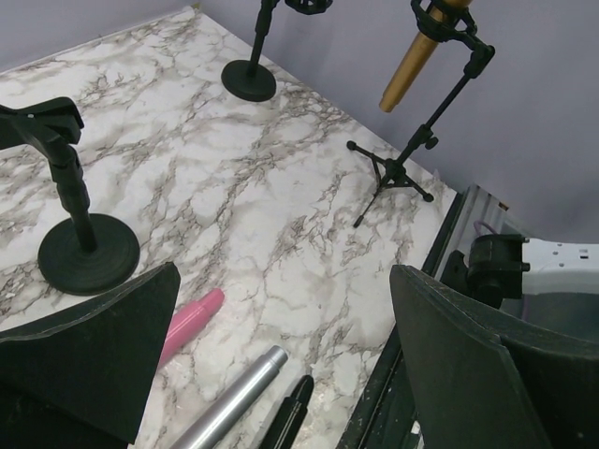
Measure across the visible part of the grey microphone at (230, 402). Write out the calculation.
Actual span: about 3.1 cm
Opposite edges: (222, 394), (242, 414)
Apparent span = sqrt((242 - 222)^2 + (414 - 394)^2) = 28 px
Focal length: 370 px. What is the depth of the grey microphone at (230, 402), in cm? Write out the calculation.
Distance = focal length * actual span / apparent span = 370 * 3.1 / 28 = 41.0 cm
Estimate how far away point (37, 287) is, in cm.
41.4
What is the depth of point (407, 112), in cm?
75.9
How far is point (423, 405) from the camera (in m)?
0.112
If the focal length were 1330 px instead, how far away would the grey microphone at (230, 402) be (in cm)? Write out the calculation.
Distance = focal length * actual span / apparent span = 1330 * 3.1 / 28 = 147.2 cm
